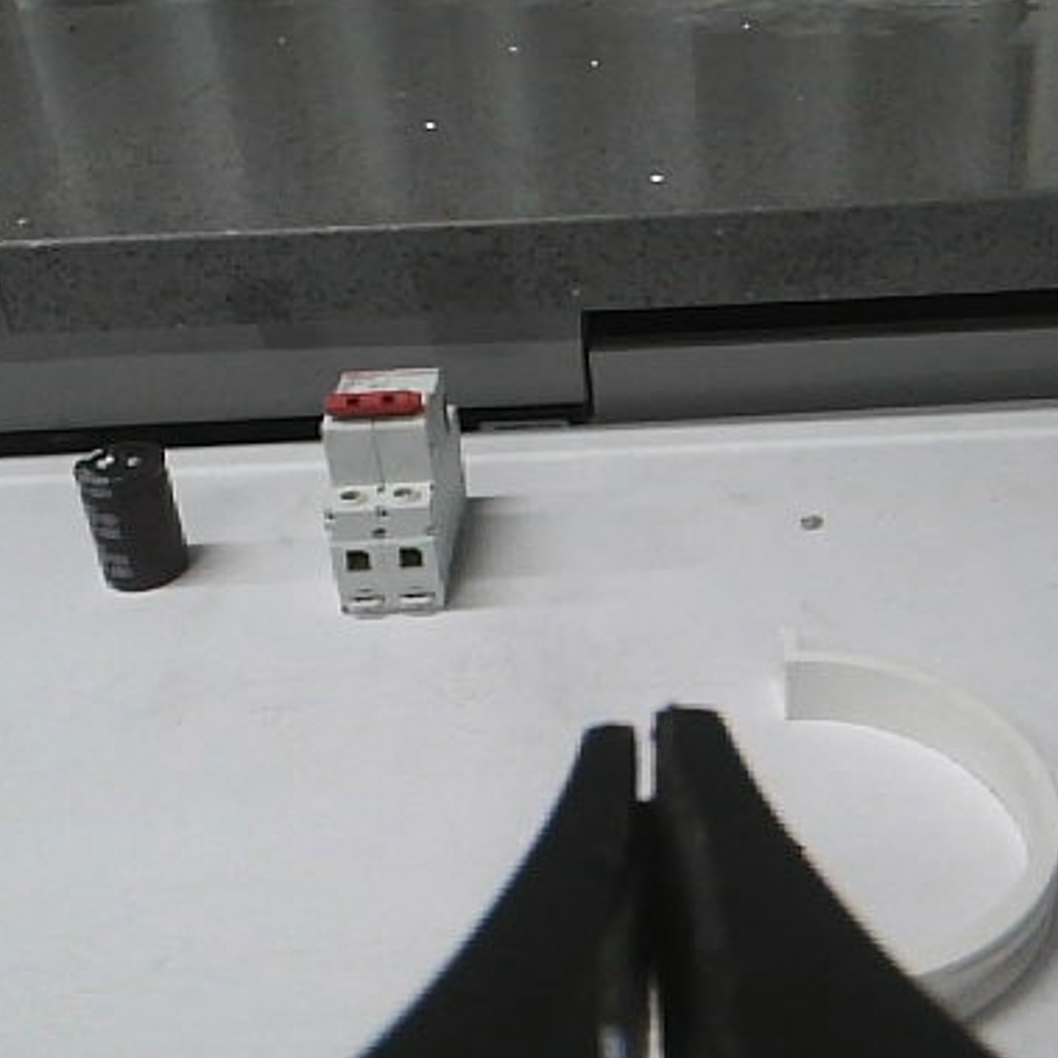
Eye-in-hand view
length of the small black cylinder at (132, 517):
54 millimeters
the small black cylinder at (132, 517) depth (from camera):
481 millimeters
